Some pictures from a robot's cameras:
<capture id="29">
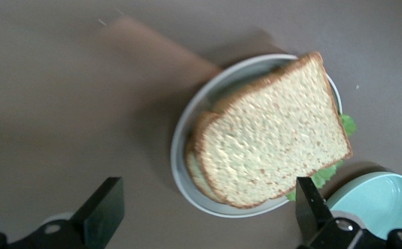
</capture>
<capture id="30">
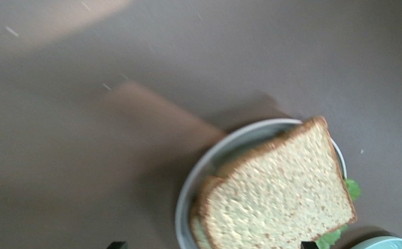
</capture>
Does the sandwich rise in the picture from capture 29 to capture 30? No.
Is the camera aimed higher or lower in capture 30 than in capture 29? Higher.
